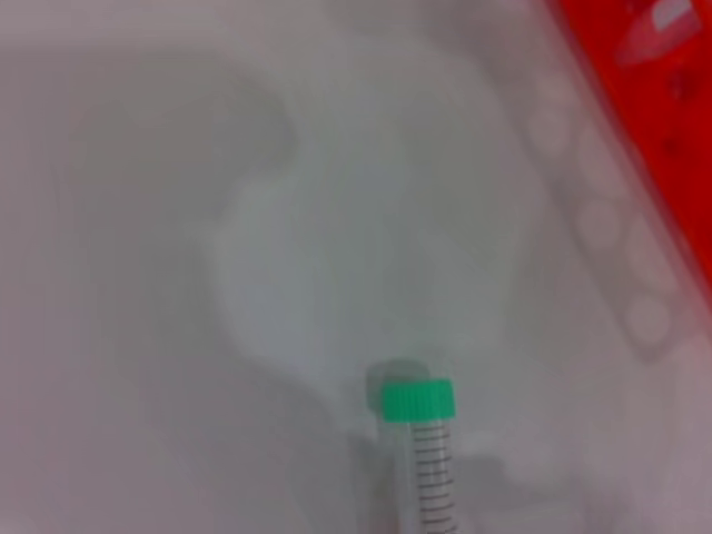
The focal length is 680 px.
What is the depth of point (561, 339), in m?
0.211
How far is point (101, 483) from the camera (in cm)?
16.6
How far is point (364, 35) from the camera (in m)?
0.212
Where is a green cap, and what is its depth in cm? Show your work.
Location: (424, 401)
Edges: (381, 404), (454, 399)
Size in pixels = √((454 − 381)² + (404 − 399)²) = 73 px
True size ≈ 2.0 cm
Depth = focal length × true size / size in pixels = 680 × 2.0 / 73 = 18.6 cm
